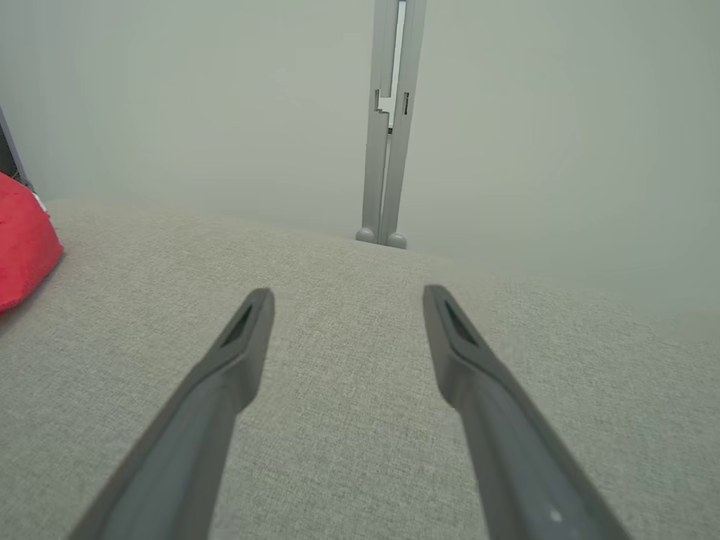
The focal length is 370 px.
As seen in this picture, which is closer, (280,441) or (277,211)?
(280,441)

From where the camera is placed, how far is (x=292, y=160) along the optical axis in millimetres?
743

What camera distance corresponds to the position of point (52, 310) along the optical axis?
0.937ft

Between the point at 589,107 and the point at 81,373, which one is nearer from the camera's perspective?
the point at 81,373

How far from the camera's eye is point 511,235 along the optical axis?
0.705 metres

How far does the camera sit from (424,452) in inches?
8.22

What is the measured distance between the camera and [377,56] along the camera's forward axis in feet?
2.026

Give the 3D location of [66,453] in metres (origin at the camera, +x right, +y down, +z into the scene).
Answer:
(-0.163, 0.102, 0.190)

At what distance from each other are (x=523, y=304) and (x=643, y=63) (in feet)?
1.489

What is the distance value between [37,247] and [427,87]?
1.916 ft

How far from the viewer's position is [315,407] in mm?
227

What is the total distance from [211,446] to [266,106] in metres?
0.743

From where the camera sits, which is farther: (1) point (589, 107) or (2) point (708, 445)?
(1) point (589, 107)

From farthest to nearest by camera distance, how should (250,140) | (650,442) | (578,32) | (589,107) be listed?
(250,140) > (589,107) > (578,32) > (650,442)

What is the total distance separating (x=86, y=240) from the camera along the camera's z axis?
390mm

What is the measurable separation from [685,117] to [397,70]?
1.420 ft

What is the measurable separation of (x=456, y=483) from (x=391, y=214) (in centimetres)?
59.5

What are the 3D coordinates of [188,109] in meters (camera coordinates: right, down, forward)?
(-0.358, -0.335, 0.746)

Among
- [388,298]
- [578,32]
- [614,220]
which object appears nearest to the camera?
[388,298]

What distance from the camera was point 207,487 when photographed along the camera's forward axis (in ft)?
0.207

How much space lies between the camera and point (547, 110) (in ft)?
1.953

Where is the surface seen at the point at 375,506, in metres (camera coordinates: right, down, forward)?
(0.008, 0.117, 0.183)

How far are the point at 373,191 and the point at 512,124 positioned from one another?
26.5cm
